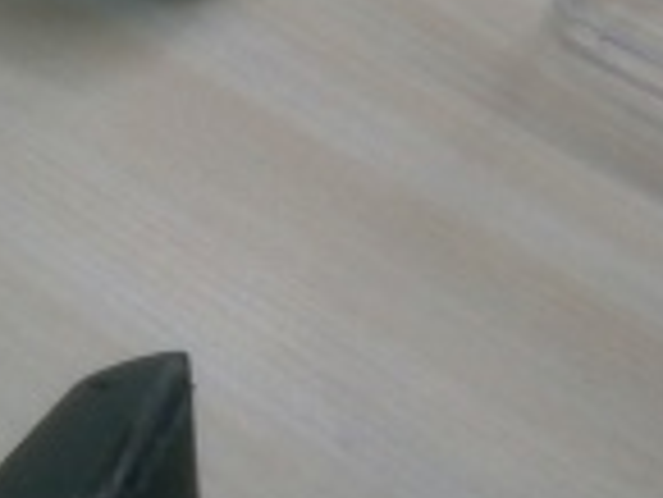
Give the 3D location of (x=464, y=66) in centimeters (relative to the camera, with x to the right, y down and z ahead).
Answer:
(2.7, -3.6, 20.0)

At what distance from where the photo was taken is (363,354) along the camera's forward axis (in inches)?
6.59

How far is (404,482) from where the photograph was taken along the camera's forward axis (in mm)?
155

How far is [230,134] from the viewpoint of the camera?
196mm

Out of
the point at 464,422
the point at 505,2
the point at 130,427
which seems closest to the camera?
the point at 130,427

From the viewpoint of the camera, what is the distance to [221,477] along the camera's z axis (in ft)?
0.52

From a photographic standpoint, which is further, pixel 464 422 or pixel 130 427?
pixel 464 422

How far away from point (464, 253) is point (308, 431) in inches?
1.68

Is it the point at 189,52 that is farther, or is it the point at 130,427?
the point at 189,52

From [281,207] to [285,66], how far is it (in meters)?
0.03

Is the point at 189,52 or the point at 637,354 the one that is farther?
the point at 189,52

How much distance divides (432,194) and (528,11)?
0.05 m

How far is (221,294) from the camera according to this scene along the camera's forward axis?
17.7 centimetres

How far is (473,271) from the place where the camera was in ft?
0.57

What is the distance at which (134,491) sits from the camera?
0.08 meters

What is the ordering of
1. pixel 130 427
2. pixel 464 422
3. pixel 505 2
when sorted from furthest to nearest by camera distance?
pixel 505 2 → pixel 464 422 → pixel 130 427

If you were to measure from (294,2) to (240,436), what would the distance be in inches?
3.81

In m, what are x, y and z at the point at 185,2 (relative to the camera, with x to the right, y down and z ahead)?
(-0.030, -0.051, 0.216)

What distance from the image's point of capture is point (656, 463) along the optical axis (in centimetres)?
15.2

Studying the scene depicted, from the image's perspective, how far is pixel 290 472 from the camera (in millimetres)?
157

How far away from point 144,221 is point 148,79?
0.111 feet

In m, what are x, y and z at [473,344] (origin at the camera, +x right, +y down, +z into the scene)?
(0.024, 0.016, 0.166)
